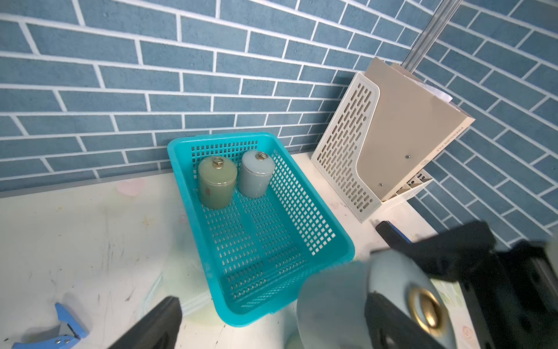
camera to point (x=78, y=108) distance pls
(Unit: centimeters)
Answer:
About 33.9 cm
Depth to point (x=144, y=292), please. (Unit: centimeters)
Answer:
About 32.5 cm
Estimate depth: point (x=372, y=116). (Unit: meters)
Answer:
About 0.485 m
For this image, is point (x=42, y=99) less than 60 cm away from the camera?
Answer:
Yep
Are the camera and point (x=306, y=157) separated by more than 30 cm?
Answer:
Yep
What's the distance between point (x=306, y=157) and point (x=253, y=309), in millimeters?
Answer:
About 511 mm
